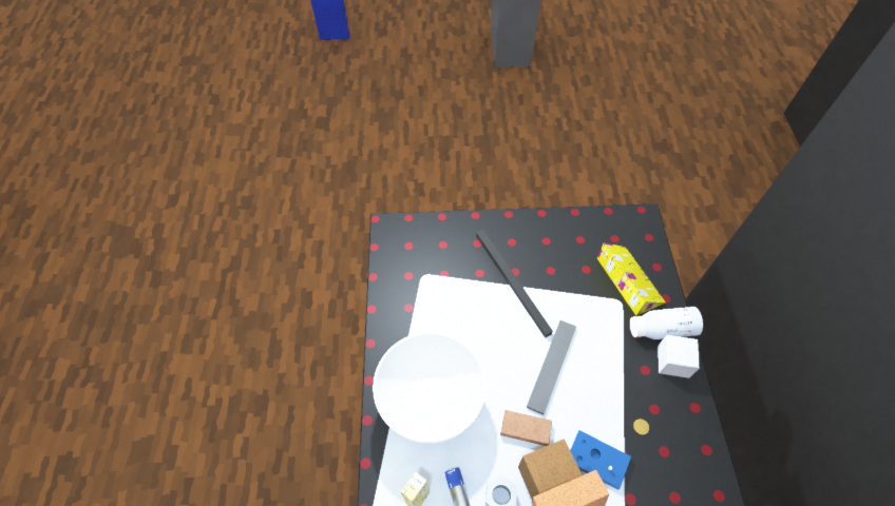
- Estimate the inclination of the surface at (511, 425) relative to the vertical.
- 90 degrees
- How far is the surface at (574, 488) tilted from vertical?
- 79 degrees
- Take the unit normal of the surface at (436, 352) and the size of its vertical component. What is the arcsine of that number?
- 33 degrees
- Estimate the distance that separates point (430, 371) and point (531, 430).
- 16 centimeters
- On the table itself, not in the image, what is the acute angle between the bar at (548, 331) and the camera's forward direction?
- 27 degrees
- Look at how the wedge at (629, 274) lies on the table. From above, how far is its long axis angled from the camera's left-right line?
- 66 degrees
